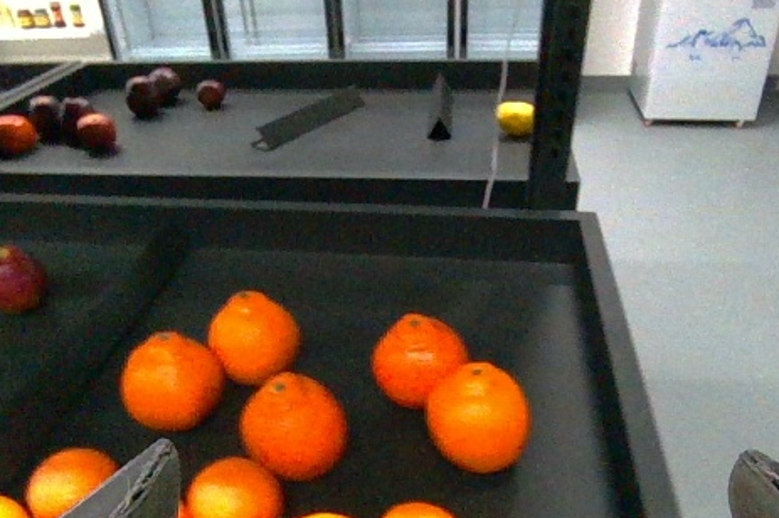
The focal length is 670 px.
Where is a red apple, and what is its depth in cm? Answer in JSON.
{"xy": [9, 280], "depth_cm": 83.7}
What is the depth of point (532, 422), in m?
0.684
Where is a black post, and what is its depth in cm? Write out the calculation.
Pixel: (559, 59)
Opposite edges: (539, 56), (583, 60)
Span in pixels = sqrt((583 - 539)^2 + (60 - 56)^2) = 44 px
Real span ≈ 5.5 cm
Depth = focal length * real span / span in pixels = 670 * 5.5 / 44 = 83.8 cm
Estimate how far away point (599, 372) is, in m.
0.722
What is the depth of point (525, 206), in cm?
100.2
